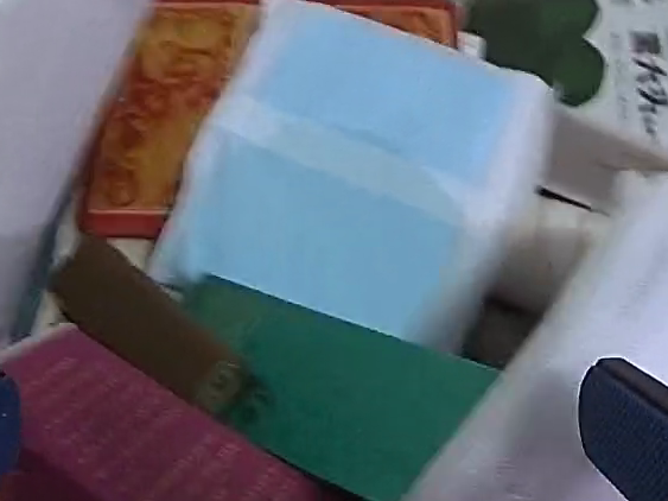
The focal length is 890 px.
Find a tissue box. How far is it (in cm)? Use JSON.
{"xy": [363, 165], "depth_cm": 27.7}
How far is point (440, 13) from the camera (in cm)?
32.5
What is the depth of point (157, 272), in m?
0.263
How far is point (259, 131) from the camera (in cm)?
28.2
